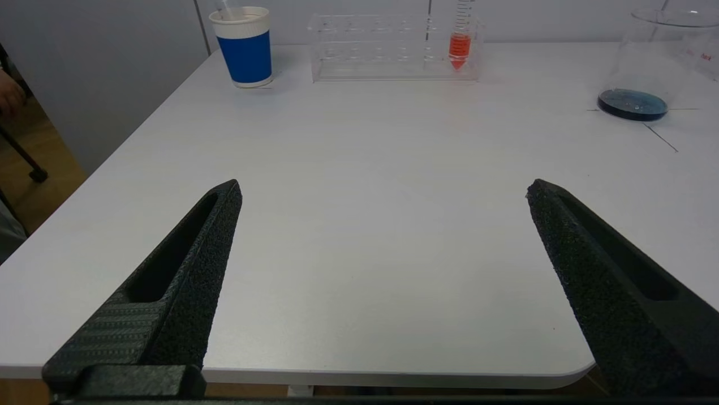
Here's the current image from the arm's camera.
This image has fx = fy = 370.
closer: the point at <176, 301> or the point at <18, 312>: The point at <176, 301>
closer: the point at <164, 119> or the point at <296, 148>: The point at <296, 148>
closer: the point at <701, 346> or the point at <463, 305>: The point at <701, 346>
range the point at <408, 265> to the point at <701, 346>: 0.208 m
